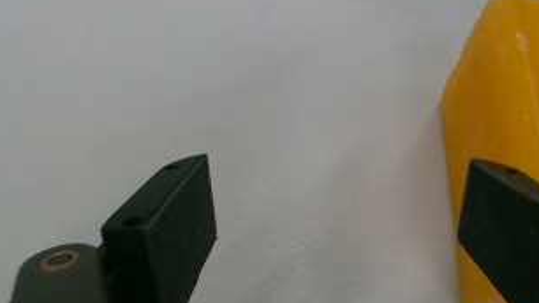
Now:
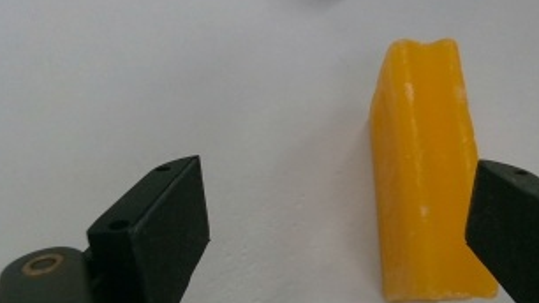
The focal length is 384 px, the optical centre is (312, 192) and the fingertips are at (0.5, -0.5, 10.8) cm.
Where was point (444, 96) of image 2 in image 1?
out of view
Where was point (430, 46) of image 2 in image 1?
out of view
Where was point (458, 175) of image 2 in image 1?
out of view
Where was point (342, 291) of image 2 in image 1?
[409, 297]
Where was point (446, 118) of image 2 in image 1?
out of view
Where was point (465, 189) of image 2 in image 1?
out of view
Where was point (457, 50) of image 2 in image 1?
out of view
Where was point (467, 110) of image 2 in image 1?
out of view
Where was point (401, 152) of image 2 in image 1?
[512, 115]
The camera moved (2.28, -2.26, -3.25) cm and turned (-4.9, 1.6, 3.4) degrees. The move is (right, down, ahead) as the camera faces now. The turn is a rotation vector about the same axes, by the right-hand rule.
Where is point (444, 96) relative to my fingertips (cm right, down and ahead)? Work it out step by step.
Match in image 1: out of view, so can't triangulate
Depth by eye ≈ 15.3 cm
Right of the camera = (x - centre x) · depth / focal length = (444 - 312) · 15.3 / 384 = 5.3 cm
Down from the camera = (y - centre y) · depth / focal length = (96 - 192) · 15.3 / 384 = -3.8 cm
From the fingertips = (right, down, depth) - fingertips = (5.3, -3.8, 15.3) - (0.5, -0.5, 10.8) = (4.8, -3.3, 4.5) cm
If I closed now, would that point be between the fingertips? no
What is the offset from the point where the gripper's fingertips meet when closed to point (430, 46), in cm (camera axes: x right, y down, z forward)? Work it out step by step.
Match in image 1: out of view, so can't triangulate
Depth by eye ≈ 16.1 cm
Right of the camera = (x - centre x) · depth / focal length = (430 - 312) · 16.1 / 384 = 4.9 cm
Down from the camera = (y - centre y) · depth / focal length = (46 - 192) · 16.1 / 384 = -6.1 cm
From the fingertips = (right, down, depth) - fingertips = (4.9, -6.1, 16.1) - (0.5, -0.5, 10.8) = (4.4, -5.6, 5.3) cm
If I closed now, would that point be between the fingertips? no
